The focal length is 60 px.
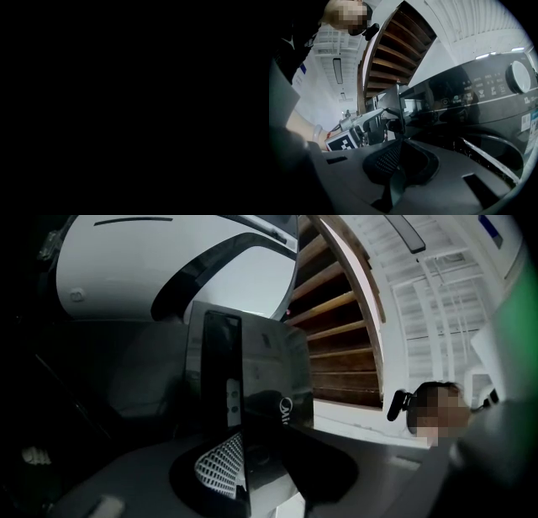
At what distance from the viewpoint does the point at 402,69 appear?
1.514m

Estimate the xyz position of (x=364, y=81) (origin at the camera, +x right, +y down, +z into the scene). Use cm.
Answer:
(-90.4, -59.0, 126.3)

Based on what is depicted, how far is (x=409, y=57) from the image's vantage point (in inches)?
57.17

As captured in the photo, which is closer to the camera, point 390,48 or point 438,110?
point 438,110

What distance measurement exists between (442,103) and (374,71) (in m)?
1.503

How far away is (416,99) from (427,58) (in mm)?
1936

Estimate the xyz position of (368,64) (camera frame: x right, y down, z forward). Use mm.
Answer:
(-704, -841, 1021)

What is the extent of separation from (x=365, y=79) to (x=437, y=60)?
1826 millimetres

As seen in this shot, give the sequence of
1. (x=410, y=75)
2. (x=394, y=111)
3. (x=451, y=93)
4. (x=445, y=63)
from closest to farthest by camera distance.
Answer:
(x=451, y=93), (x=394, y=111), (x=445, y=63), (x=410, y=75)

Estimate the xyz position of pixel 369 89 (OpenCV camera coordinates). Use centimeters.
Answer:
(-90.1, -44.3, 147.4)

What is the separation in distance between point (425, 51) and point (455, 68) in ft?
6.690

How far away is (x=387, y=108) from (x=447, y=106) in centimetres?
17.6

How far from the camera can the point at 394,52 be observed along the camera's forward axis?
3.555ft

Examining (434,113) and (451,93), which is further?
(434,113)

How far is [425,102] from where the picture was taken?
0.573ft

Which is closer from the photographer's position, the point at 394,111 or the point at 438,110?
the point at 438,110

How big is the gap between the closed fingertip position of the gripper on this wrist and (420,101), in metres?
0.119

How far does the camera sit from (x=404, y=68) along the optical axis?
159.7 cm

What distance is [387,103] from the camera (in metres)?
0.209

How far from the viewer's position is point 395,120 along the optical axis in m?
0.182

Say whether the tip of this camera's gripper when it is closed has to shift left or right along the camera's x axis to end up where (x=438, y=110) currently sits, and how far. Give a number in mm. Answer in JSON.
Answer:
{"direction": "right", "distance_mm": 91}

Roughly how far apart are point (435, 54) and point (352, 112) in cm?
538.1

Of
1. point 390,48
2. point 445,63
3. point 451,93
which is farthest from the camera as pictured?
point 445,63

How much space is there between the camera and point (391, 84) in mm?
1759

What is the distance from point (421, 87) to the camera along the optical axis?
7.13 inches

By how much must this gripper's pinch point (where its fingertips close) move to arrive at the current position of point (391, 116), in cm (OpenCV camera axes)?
(-3.6, -2.3, 9.1)
